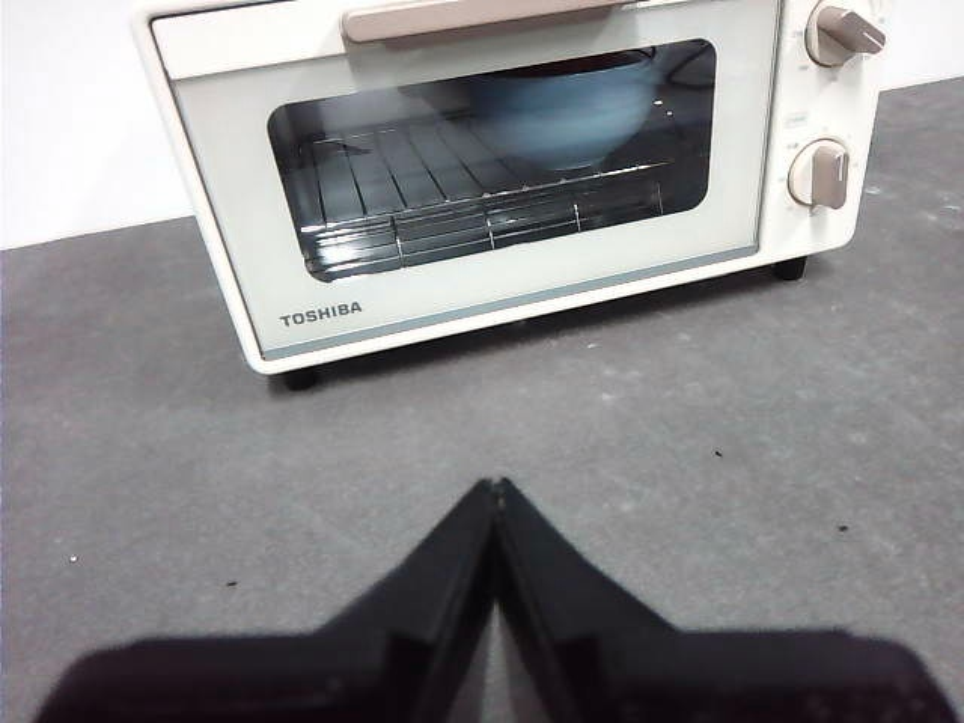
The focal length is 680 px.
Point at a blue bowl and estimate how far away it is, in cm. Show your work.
Location: (564, 121)
Opposite edges: (480, 129), (653, 102)
Span in pixels = sqrt((653 - 480)^2 + (129 - 102)^2) = 175 px
Physical span: about 9.0 cm
Distance from the camera = focal length * physical span / span in pixels = 680 * 9.0 / 175 = 35.0 cm
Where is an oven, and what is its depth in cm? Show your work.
Location: (651, 142)
Opposite edges: (189, 186), (860, 186)
Span in pixels = 860 - 189 = 671 px
Physical span: about 36.6 cm
Distance from the camera = focal length * physical span / span in pixels = 680 * 36.6 / 671 = 37.1 cm
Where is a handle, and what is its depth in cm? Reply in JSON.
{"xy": [359, 29], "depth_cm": 29.0}
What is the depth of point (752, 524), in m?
0.28
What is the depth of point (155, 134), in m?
0.68
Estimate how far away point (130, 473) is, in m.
0.35
